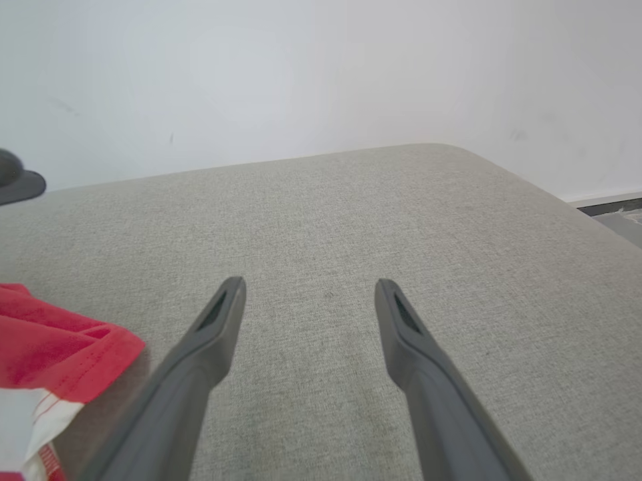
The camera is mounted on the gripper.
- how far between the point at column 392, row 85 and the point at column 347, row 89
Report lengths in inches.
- approx 3.5 in
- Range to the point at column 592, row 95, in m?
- The camera is 0.722 m from the point at column 592, row 95.
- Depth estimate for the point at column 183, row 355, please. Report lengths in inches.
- 2.8 in or so.
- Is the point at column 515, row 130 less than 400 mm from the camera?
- No.
